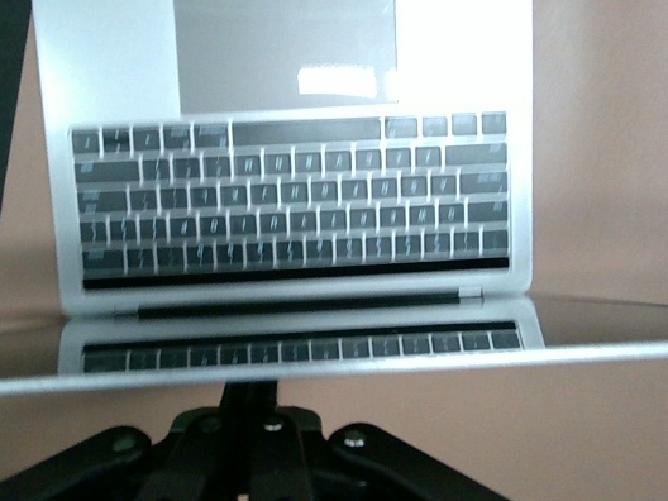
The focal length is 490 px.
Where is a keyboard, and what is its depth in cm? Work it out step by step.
Position in the image: (196, 200)
Endpoints: (77, 207), (508, 185)
Size in the image = sqrt((508 - 77)^2 + (207 - 185)^2) = 432 px
Actual size ≈ 27.3 cm
Depth = focal length * actual size / size in the image = 490 * 27.3 / 432 = 31.0 cm
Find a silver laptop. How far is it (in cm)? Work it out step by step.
Position in the image: (297, 137)
Endpoints: (48, 156), (530, 136)
Size in the image = sqrt((530 - 48)^2 + (156 - 136)^2) = 482 px
Actual size ≈ 30.3 cm
Depth = focal length * actual size / size in the image = 490 * 30.3 / 482 = 30.8 cm
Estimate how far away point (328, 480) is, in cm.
10.6
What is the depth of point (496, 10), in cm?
30.2
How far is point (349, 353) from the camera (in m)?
0.291
